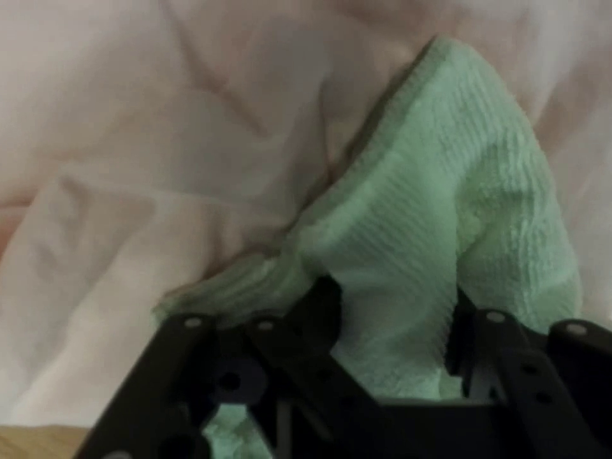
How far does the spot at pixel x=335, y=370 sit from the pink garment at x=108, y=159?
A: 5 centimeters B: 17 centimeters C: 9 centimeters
C: 9 centimeters
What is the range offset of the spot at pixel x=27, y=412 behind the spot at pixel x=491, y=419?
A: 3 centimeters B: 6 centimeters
B: 6 centimeters
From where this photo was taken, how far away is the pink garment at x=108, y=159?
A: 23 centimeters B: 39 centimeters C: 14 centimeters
C: 14 centimeters
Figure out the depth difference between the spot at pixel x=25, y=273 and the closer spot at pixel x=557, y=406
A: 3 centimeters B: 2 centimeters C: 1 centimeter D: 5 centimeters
D: 5 centimeters
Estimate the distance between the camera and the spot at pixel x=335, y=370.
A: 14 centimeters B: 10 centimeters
B: 10 centimeters
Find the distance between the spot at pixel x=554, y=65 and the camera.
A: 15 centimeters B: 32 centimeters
A: 15 centimeters
